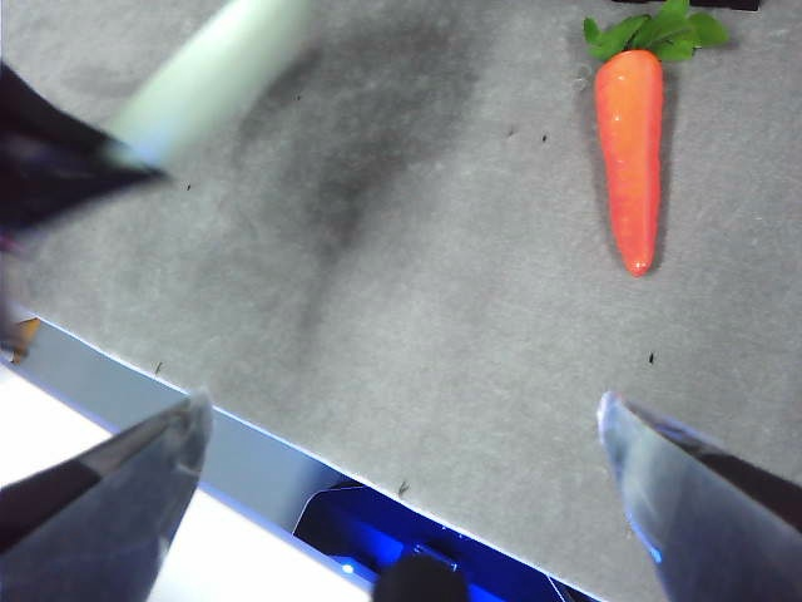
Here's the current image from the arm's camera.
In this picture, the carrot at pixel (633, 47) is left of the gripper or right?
right

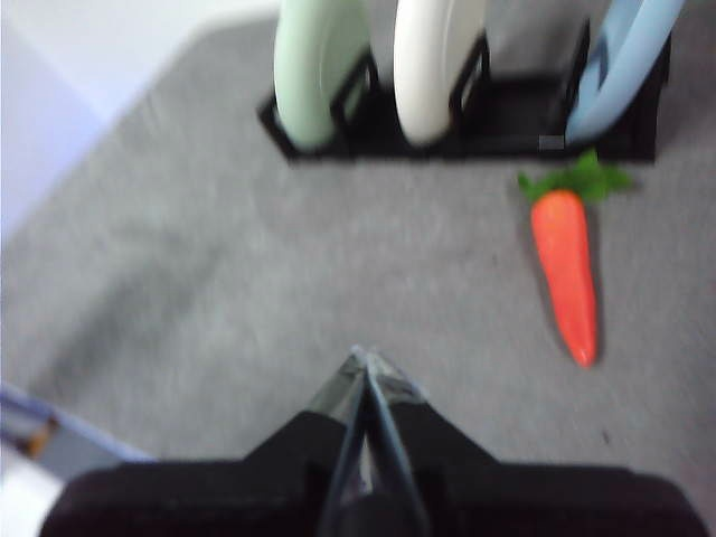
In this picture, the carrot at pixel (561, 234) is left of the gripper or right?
right

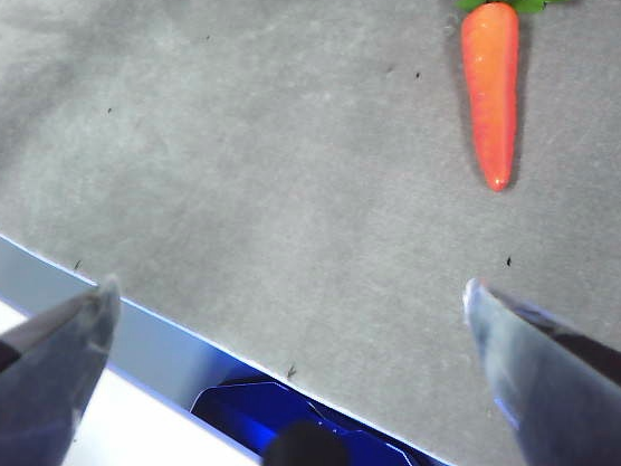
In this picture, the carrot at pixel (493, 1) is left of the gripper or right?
right

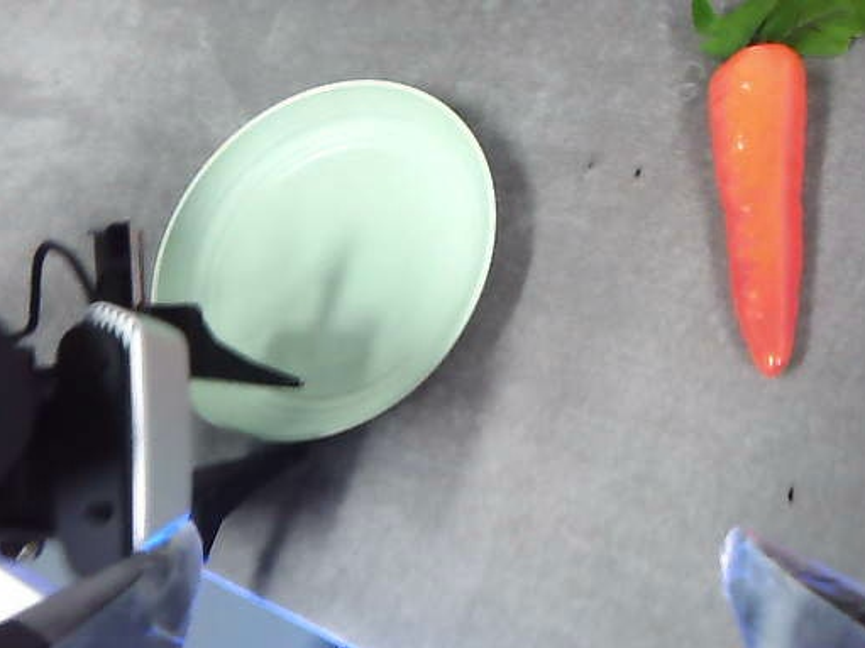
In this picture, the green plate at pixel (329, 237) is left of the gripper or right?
left

